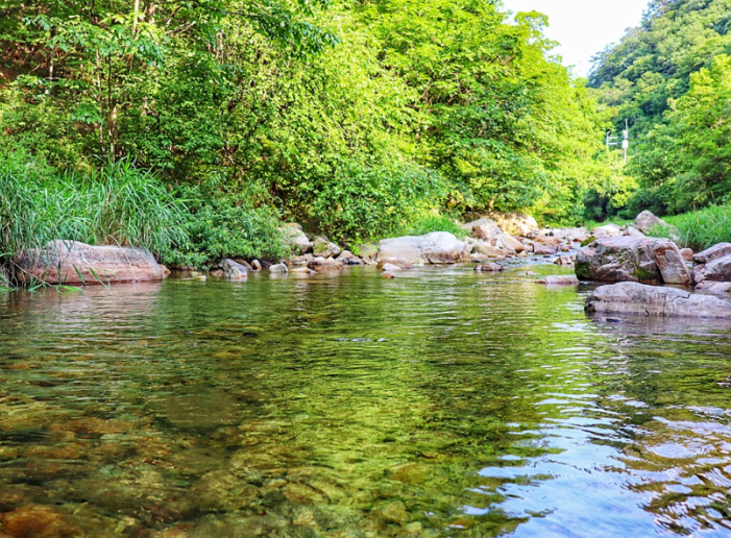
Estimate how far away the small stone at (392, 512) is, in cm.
160.6
